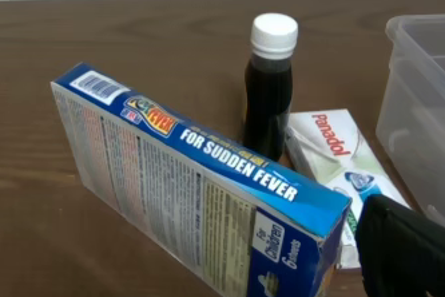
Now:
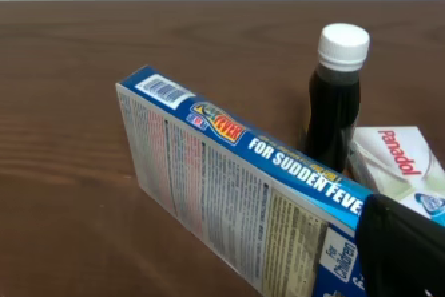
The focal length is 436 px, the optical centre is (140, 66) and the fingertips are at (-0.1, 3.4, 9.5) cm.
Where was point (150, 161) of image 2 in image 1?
[90, 158]
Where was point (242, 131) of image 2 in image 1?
[174, 123]
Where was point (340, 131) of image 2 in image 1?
[275, 118]
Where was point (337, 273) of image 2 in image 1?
[268, 254]
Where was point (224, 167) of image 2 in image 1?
[159, 159]
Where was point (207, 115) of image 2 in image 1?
[141, 109]
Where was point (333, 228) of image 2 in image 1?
[261, 211]
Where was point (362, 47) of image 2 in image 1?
[291, 35]
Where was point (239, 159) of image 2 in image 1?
[173, 151]
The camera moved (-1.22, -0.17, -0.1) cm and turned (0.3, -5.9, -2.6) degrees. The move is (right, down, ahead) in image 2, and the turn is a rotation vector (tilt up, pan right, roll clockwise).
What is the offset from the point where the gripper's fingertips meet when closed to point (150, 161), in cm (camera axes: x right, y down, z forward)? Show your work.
In image 1: (90, 158)
Lens distortion: small
Without the rotation = (90, 158) rotated by (-0.3, 5.9, 2.6) degrees = (131, 158)
Shift in x = 131 − 150 = -19 px
Pixels from centre = 131 − 140 = -9 px
Depth = (focal length × move right − pixels from centre × move ahead) ÷ shift = (436 × (-1.22) − (-9) × (-0.1)) ÷ (-19) = (-531.92 − 0.9) ÷ (-19) = -532.82 ÷ (-19) = 28.0 cm
Right of the camera = (x − centre x) × depth ÷ focal length = (150 − 140) × 28.0 ÷ 436 = 0.6 cm
Down from the camera = (y − centre y) × depth ÷ focal length = (161 − 66) × 28.0 ÷ 436 = 6.1 cm
Offset = (right, down, depth) − fingertips = (0.6, 6.1, 28.0) − (-0.1, 3.4, 9.5) = (0.7, 2.7, 18.5) cm
Is that point where the fingertips would close? no
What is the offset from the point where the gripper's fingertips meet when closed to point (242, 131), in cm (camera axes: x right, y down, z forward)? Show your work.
In image 1: (174, 123)
Lens distortion: small
Without the rotation = (174, 123) rotated by (-0.3, 5.9, 2.6) degrees = (217, 129)
Shift in x = 217 − 242 = -25 px
Pixels from centre = 217 − 140 = 77 px
Depth = (focal length × move right − pixels from centre × move ahead) ÷ shift = (436 × (-1.22) − 77 × (-0.1)) ÷ (-25) = (-531.92 − (-7.7)) ÷ (-25) = -524.22 ÷ (-25) = 21.0 cm
Right of the camera = (x − centre x) × depth ÷ focal length = (242 − 140) × 21.0 ÷ 436 = 4.9 cm
Down from the camera = (y − centre y) × depth ÷ focal length = (131 − 66) × 21.0 ÷ 436 = 3.1 cm
Offset = (right, down, depth) − fingertips = (4.9, 3.1, 21.0) − (-0.1, 3.4, 9.5) = (5.0, -0.3, 11.5) cm
Is that point where the fingertips would close? no
